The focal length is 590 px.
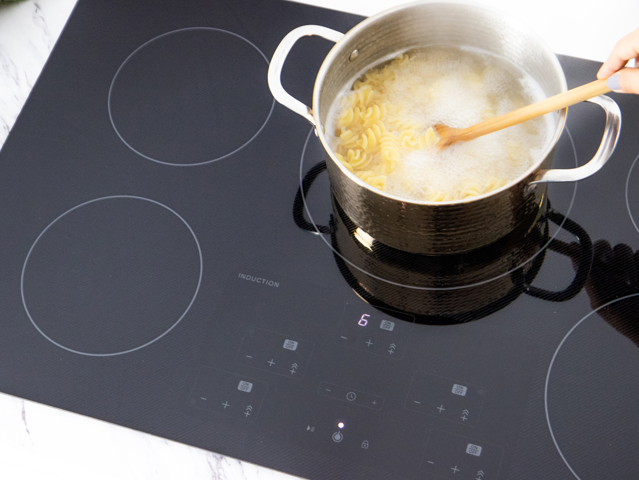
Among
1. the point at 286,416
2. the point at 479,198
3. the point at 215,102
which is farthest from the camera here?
the point at 215,102

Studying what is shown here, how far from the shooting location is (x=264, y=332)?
0.68 m

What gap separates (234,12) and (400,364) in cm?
58

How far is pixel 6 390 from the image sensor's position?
684 mm

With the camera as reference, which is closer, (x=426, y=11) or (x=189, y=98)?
(x=426, y=11)

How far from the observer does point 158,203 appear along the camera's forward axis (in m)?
0.77

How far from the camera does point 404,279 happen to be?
0.71m

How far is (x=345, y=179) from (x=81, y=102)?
0.47 m

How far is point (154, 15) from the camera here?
897 millimetres

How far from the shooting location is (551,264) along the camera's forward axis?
2.30 ft

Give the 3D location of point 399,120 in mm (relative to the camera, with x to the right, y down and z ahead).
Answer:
(99, -148, 725)

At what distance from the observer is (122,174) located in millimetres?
794

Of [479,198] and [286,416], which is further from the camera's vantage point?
[286,416]

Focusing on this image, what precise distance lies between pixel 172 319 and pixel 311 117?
0.96ft

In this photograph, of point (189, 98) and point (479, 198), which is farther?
point (189, 98)

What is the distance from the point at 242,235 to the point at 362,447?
0.29 meters

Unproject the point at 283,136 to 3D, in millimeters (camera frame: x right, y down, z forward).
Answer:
(-49, -142, 801)

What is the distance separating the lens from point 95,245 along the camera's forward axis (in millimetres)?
754

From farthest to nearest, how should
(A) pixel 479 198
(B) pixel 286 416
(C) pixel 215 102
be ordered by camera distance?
(C) pixel 215 102 → (B) pixel 286 416 → (A) pixel 479 198

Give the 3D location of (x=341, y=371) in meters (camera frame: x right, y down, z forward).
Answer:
(0.02, 0.15, 0.66)

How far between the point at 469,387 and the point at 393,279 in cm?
15

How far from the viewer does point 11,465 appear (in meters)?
0.66

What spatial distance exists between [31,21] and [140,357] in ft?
1.90
